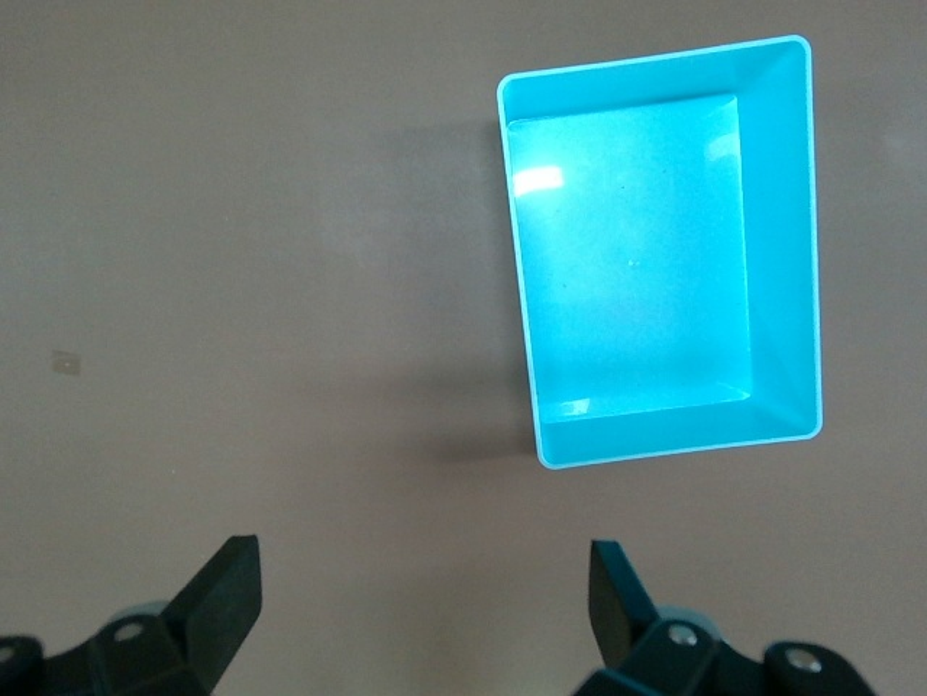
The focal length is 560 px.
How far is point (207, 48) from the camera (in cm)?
52.1
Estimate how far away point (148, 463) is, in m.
0.585
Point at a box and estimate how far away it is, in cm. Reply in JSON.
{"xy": [782, 232], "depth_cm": 48.0}
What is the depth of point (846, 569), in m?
0.591
